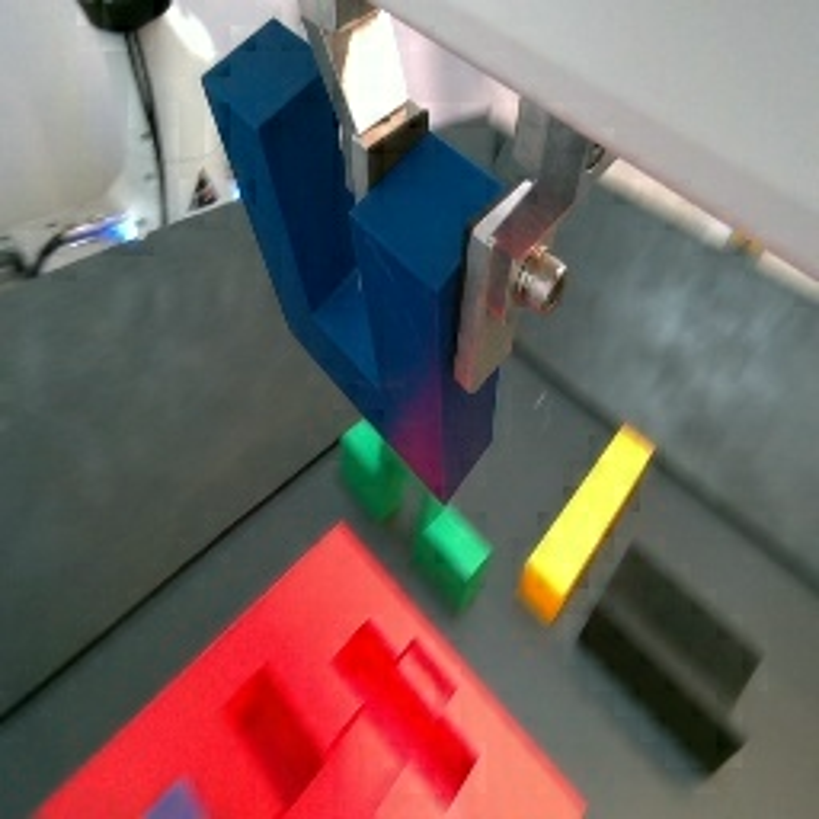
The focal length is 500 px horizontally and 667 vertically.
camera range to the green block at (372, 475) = 461 millimetres
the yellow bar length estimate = 207 millimetres
